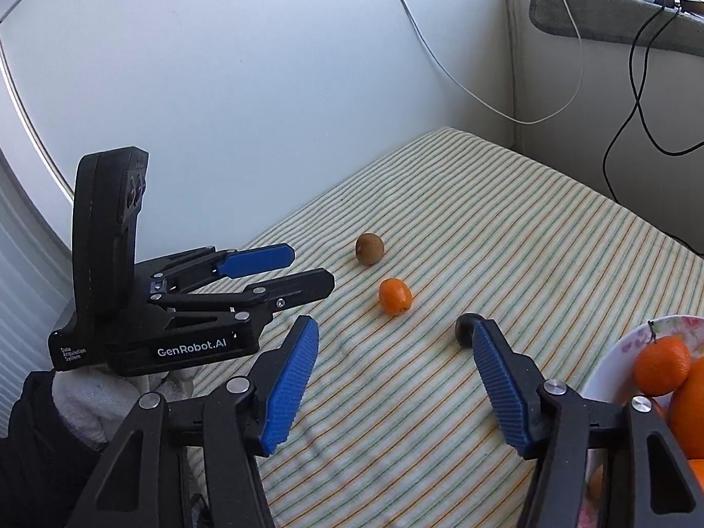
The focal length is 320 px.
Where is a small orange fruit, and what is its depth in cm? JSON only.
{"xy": [394, 296], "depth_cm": 22.9}
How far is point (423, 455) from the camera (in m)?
0.161
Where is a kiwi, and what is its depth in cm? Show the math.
Position in the image: (369, 249)
Edges: (370, 232), (370, 266)
Span in pixels = 266 - 232 = 34 px
Physical span: about 2.9 cm
Depth = focal length * physical span / span in pixels = 320 * 2.9 / 34 = 27.3 cm
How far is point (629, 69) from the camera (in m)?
0.286
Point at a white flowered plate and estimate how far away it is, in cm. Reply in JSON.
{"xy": [617, 356], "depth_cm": 14.4}
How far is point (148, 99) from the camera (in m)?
0.198
